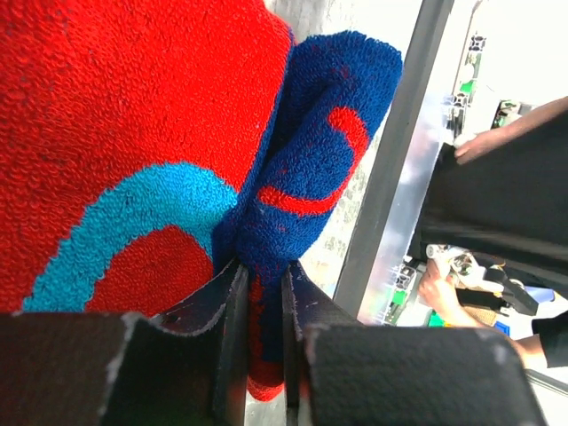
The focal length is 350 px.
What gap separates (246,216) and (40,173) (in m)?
0.063

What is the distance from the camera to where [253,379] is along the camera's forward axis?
0.123 m

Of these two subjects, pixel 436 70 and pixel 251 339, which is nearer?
pixel 251 339

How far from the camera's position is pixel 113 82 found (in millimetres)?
75

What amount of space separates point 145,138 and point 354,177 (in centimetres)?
20.5

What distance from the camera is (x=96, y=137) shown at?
0.076m

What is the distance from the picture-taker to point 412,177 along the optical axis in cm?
52.4

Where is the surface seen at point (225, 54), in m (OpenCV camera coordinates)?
(-0.016, -0.045, 0.097)

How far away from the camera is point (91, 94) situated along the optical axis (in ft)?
0.237

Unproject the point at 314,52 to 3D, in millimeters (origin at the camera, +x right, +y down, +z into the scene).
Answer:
(10, -53, 113)

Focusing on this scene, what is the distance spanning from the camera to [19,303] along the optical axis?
73 millimetres

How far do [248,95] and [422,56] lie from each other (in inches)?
11.83

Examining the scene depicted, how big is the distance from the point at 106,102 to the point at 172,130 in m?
0.019

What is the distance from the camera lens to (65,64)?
0.066 meters

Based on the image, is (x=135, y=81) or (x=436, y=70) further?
(x=436, y=70)

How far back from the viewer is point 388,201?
39.7 cm

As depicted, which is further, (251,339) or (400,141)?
(400,141)
